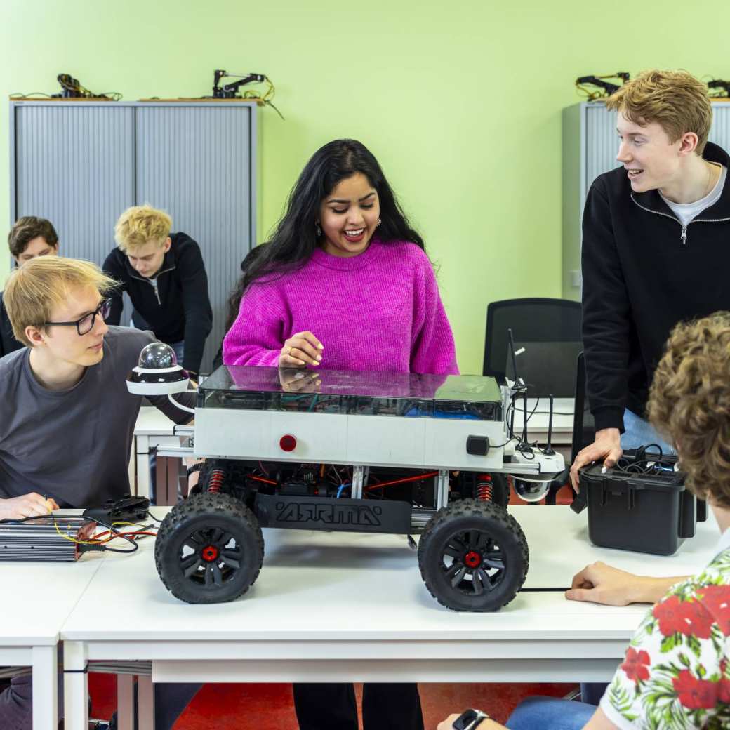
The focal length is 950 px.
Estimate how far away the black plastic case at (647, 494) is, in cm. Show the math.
Opposite edges: (571, 505), (705, 505)
Real size: about 25.0 cm
Size in the image = 705 - 571 = 134 px
Depth = focal length * real size / size in the image = 950 * 25.0 / 134 = 177.2 cm
